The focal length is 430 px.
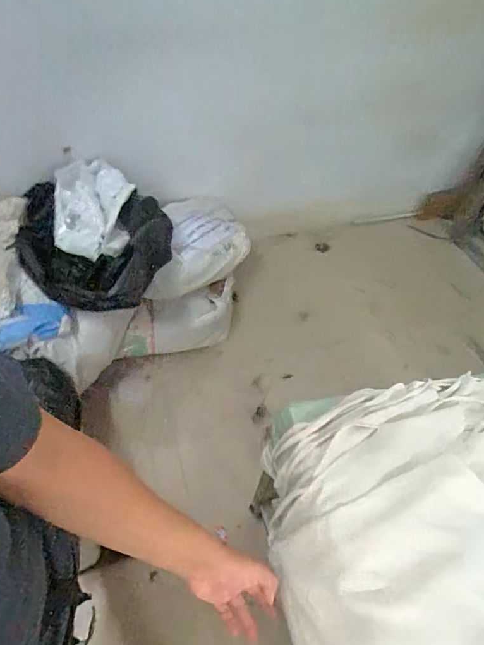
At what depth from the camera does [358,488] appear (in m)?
0.525

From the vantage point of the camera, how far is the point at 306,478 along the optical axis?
0.535 m

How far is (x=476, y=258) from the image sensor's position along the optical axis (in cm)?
176.8

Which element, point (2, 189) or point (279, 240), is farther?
point (279, 240)

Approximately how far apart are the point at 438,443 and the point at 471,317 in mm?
1361

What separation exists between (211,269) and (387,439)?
2.706 feet

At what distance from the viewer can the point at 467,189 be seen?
167.7 centimetres

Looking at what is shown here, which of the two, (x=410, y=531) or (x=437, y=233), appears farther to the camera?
(x=437, y=233)

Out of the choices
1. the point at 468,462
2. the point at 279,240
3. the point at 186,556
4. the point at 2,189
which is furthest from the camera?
the point at 279,240

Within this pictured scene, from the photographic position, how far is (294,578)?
1.707 feet

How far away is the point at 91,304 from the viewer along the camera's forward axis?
102.3 cm

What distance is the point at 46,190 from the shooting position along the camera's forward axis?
1234 mm

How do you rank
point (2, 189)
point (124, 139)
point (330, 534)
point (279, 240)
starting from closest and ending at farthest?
point (330, 534), point (2, 189), point (124, 139), point (279, 240)

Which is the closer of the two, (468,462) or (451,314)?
(468,462)

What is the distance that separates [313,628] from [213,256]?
3.121 ft

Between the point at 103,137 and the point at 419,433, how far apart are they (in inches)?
55.37

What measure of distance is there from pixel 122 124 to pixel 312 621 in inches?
57.66

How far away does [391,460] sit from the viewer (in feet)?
1.842

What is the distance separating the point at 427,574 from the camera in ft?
1.593

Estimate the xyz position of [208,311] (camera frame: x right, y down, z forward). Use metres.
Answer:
(-0.104, -0.033, 1.333)

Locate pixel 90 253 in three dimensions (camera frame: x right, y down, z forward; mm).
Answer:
(-397, -180, 1137)

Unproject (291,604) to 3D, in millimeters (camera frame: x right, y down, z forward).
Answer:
(60, 343, 522)

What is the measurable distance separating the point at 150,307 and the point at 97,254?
0.236 m
